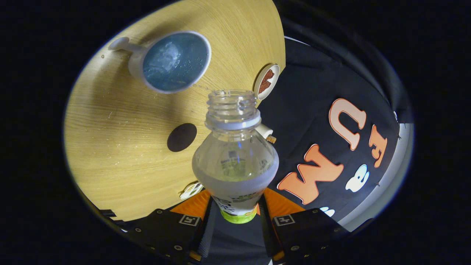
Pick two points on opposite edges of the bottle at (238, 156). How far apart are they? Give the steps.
True span ≈ 5.9 cm
Opposite edges: (199, 146), (278, 166)
Span in pixels = sqrt((278 - 199)^2 + (166 - 146)^2) = 81 px
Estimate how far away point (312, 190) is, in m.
0.531
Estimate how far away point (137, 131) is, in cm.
19.0
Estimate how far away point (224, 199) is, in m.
0.083
